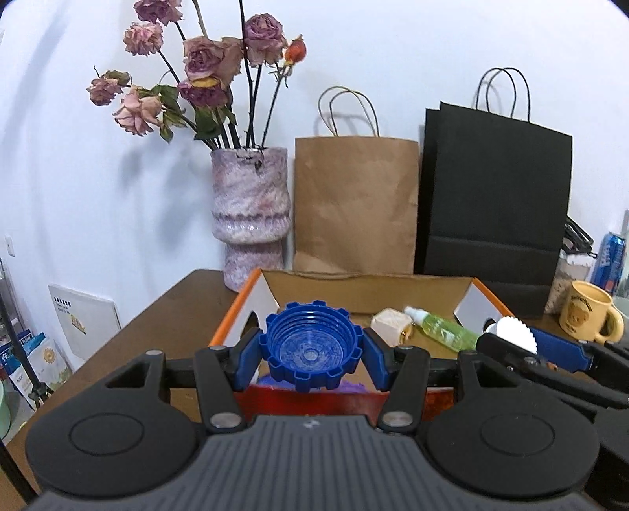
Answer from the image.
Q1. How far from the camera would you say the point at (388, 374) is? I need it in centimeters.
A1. 10cm

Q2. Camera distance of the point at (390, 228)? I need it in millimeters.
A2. 449mm

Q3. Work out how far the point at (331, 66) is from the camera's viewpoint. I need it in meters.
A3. 0.44m

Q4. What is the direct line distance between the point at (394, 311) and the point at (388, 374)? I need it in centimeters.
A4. 29cm

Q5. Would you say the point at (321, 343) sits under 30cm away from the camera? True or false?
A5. true

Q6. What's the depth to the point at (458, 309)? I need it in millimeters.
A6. 412mm

